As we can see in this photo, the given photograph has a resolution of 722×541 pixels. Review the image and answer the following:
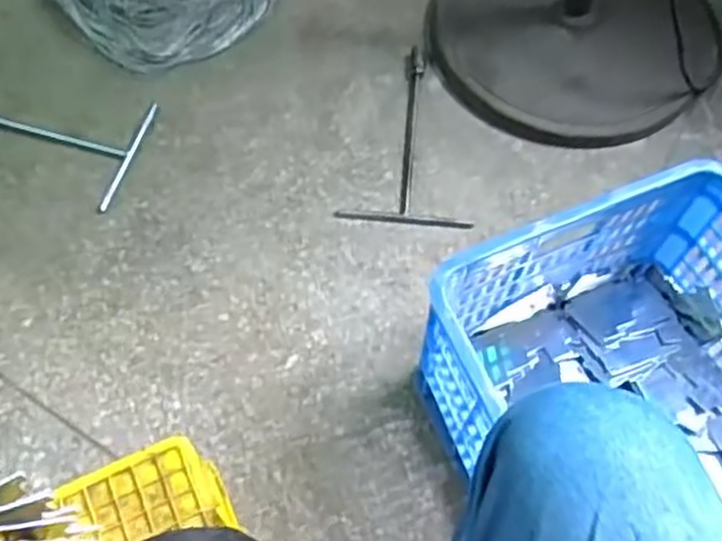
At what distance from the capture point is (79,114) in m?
0.986

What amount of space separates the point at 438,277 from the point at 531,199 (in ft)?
1.121

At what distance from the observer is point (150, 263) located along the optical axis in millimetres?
931

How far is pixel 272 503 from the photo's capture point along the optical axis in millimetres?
826

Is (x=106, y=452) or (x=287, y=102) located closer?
(x=106, y=452)

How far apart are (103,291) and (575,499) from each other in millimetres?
667

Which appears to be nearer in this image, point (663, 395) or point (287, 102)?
point (663, 395)

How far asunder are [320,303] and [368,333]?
0.229 ft

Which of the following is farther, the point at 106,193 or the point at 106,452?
the point at 106,193

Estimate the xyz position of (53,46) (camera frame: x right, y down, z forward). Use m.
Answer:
(-0.415, -0.303, 1.014)

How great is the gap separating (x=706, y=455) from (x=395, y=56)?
0.634m

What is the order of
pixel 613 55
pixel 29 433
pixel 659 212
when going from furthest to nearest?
pixel 613 55
pixel 29 433
pixel 659 212

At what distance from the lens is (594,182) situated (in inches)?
38.49

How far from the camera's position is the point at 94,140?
3.209 ft

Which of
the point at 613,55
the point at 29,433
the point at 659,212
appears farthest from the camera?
the point at 613,55

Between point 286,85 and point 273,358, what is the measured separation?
0.382m

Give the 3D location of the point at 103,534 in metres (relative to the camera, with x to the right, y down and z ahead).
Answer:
(-0.229, 0.235, 0.682)

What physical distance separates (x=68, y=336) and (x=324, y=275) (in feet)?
1.012

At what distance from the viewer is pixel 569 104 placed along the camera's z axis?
3.200 feet

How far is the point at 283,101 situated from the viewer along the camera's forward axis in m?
1.018

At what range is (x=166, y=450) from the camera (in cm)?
71.5

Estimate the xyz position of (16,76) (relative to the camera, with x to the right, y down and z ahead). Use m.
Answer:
(-0.458, -0.257, 1.000)

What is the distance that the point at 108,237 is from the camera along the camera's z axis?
0.939m
